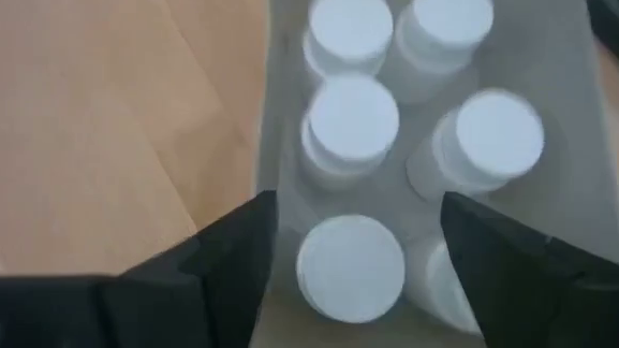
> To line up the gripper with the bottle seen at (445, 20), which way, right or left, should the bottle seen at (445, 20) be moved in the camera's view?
left
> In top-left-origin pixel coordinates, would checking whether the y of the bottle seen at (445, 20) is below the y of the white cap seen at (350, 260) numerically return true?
yes
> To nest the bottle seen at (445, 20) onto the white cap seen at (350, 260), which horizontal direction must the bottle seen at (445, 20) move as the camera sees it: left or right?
left
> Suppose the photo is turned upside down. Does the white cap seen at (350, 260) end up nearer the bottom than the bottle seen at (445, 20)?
no
